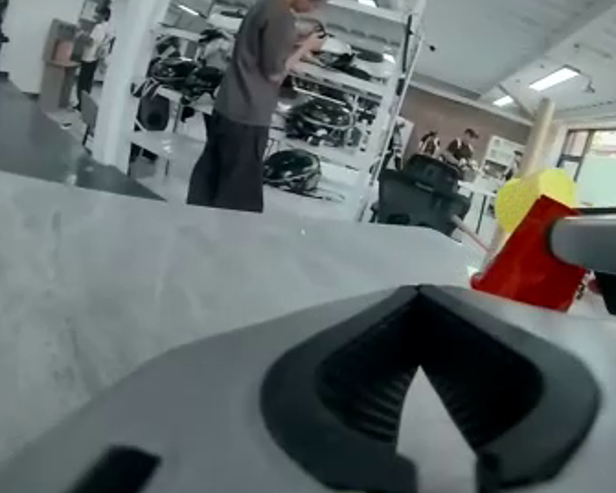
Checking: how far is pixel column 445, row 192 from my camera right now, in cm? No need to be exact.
about 129 centimeters

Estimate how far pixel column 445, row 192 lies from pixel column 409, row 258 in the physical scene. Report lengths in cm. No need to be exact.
about 94 centimeters

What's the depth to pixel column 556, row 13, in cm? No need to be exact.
about 122 centimeters

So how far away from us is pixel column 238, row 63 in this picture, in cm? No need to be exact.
about 107 centimeters

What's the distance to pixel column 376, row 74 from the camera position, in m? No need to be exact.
about 1.29 meters

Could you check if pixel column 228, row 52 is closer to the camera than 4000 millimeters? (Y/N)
Y

